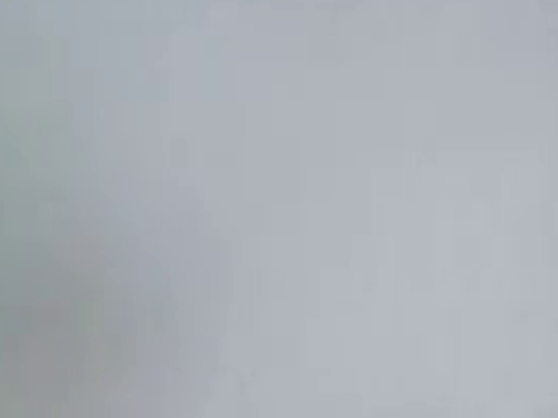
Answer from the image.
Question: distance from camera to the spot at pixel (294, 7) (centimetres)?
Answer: The camera is 31.3 cm from the spot at pixel (294, 7).

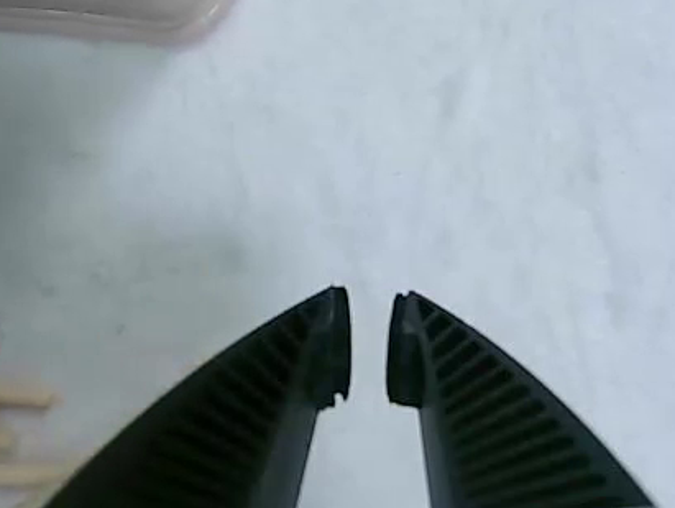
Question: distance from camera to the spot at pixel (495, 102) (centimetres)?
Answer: The camera is 18.6 cm from the spot at pixel (495, 102).

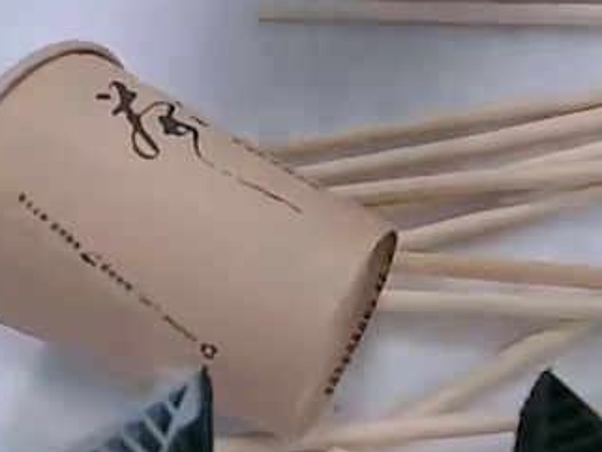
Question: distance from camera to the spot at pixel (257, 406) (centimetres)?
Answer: The camera is 14.9 cm from the spot at pixel (257, 406).

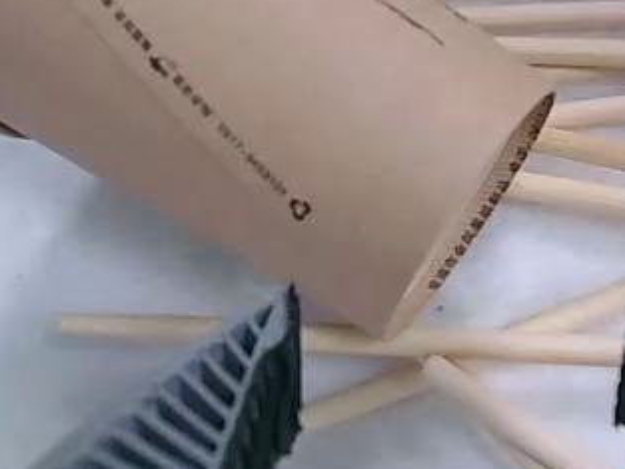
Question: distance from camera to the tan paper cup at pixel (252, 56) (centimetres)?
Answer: The camera is 11.9 cm from the tan paper cup at pixel (252, 56).

